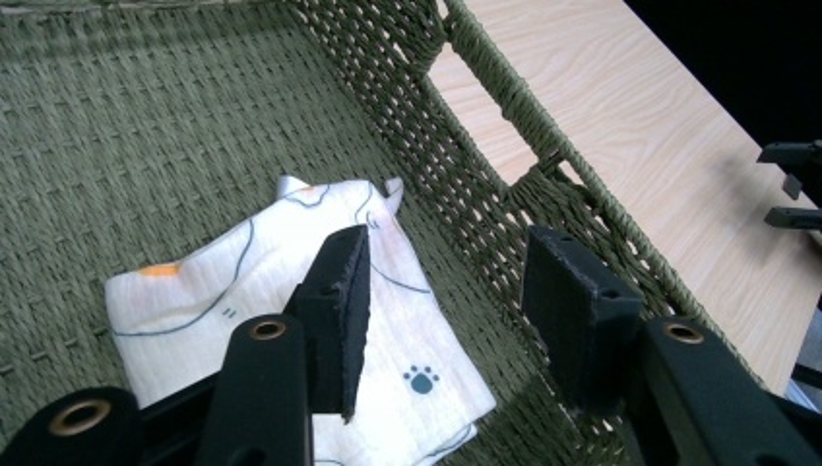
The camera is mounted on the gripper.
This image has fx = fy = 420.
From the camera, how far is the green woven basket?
about 23 centimetres
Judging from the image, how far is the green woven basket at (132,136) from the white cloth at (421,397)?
about 21 centimetres
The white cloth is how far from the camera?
about 21 centimetres
